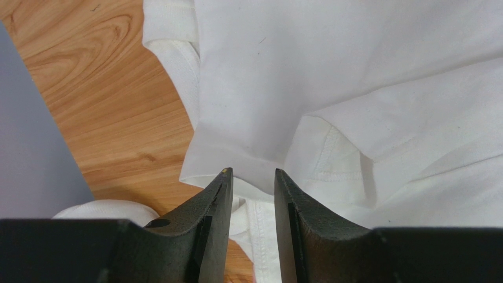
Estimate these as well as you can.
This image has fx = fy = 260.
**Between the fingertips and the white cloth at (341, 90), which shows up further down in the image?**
The fingertips are further down in the image.

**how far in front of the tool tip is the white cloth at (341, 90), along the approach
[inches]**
1.9 inches.

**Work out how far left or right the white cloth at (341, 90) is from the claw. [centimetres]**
My estimate is 5.5 centimetres to the right.

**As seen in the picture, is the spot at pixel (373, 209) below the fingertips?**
Yes.

